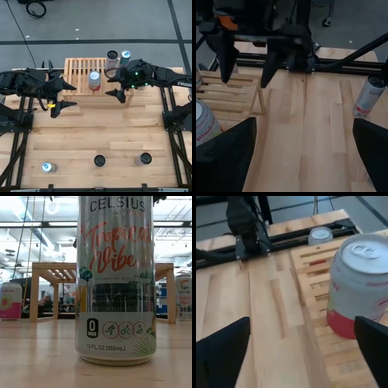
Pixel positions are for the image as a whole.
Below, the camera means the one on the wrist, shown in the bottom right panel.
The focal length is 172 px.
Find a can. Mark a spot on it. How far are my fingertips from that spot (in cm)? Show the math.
Where the fingertips would meet: pixel (304, 322), depth ~ 10.9 cm
Can: pixel (361, 283), depth ~ 15.1 cm
Ahead = object depth - fingertip depth = 15.1 - 10.9 = 4.2 cm
Right of the fingertips ~ 5.5 cm
Down from the fingertips ~ -2.7 cm
Distance = sqrt(ahead**2 + right**2 + down**2) = sqrt(4.2**2 + 5.5**2 + (-2.7)**2) = 7.4 cm
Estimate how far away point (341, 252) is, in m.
0.163
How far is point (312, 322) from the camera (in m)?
0.257
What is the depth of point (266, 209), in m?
1.447
